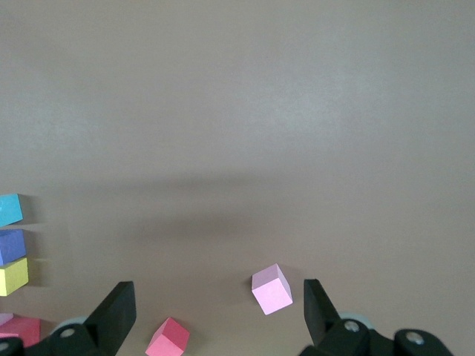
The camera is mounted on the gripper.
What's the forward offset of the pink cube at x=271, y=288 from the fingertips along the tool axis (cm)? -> Estimated 36.7 cm.
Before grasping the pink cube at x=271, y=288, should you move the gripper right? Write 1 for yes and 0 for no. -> 1
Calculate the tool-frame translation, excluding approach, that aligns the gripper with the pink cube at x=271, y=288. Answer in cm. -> The gripper should go 7.6 cm right and 19.6 cm down.
